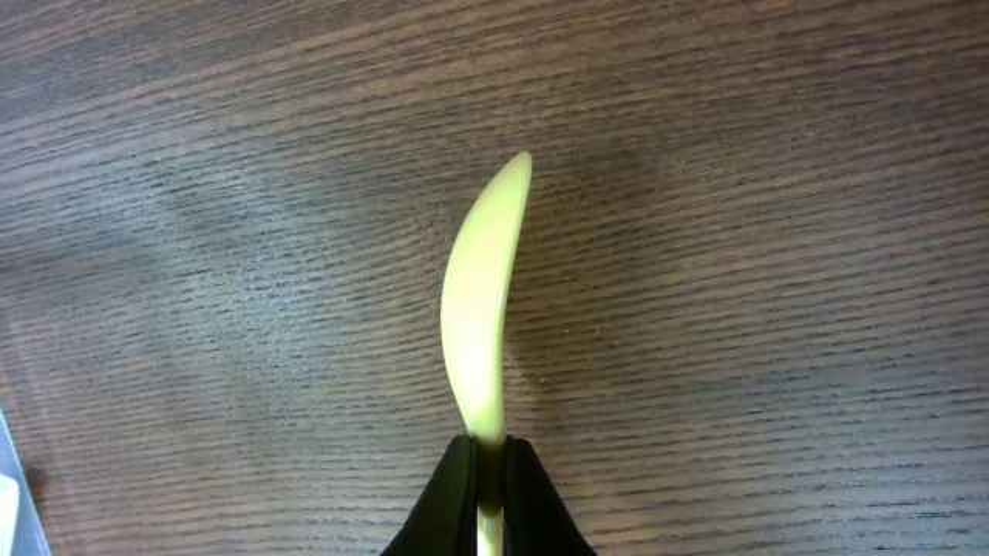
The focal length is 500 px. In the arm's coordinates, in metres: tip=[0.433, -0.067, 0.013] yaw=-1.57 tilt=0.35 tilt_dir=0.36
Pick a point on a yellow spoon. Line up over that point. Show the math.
Yellow spoon: at (482, 255)
Going straight down, the gripper lands at: (502, 416)
Offset right in the image ≈ -0.001 m
Offset up in the image ≈ 0.039 m
Image right, in the arm's axes = (cos(yaw), sin(yaw)) = (cos(-1.57), sin(-1.57)) = (0.001, -1.000)
Image up, in the arm's axes = (-sin(yaw), cos(yaw)) = (1.000, 0.001)
Move = offset right · image right + offset up · image up = -0.001 · (0.001, -1.000) + 0.039 · (1.000, 0.001) = (0.039, 0.001) m
Goal = tip + move = (0.433, -0.067) + (0.039, 0.001) = (0.472, -0.066) m
Length of the move = √(0.039² + 0.001²) = 0.039 m
Lined up to begin with (within 0.02 m)? 0.039 ≥ 0.02, so no
